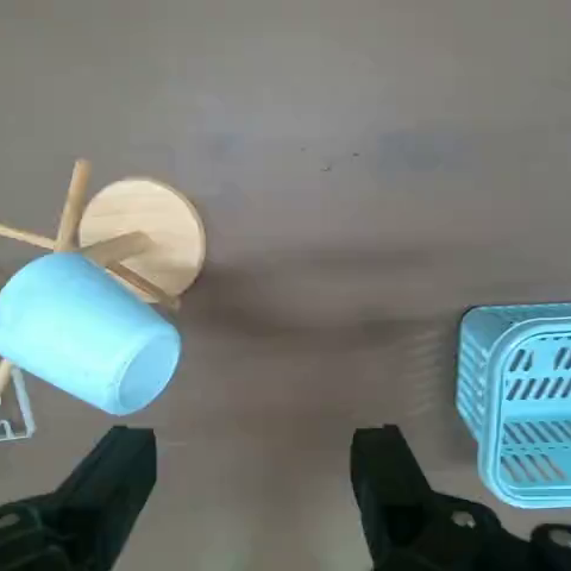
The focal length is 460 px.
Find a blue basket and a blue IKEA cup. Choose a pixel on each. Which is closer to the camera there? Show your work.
Blue basket: pixel (569, 400), depth ≈ 61.1 cm
Blue IKEA cup: pixel (83, 333), depth ≈ 24.2 cm
Compare the depths: 24.2 < 61.1
Answer: blue IKEA cup
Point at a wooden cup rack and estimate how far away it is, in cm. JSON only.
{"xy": [143, 237], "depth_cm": 53.0}
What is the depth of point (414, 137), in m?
0.53
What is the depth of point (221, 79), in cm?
51.5
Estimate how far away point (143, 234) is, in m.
0.54
